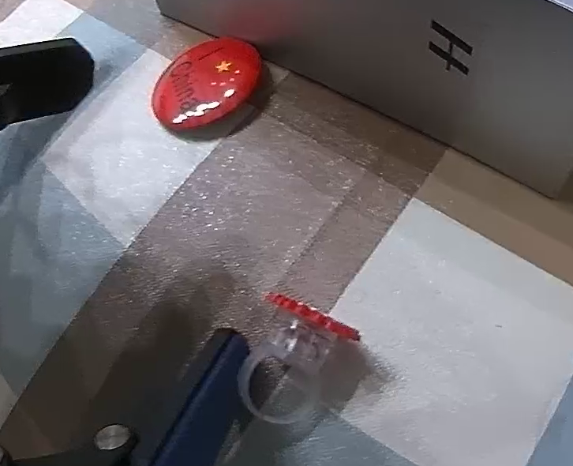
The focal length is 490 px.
Query: Which is the more distant of the point at (127, 438) and the point at (93, 5)?
Result: the point at (93, 5)
Query: Which is the more distant of the point at (144, 358) and the point at (385, 458)?
Result: the point at (144, 358)
Query: does the point at (293, 383) sit further than 6 centimeters away from the lens
Result: yes
Query: For this image, determine the depth of the point at (337, 305).
Result: 13.0 centimeters
Query: What is the distance between the camera and the point at (70, 334)?
Result: 14.2 centimeters
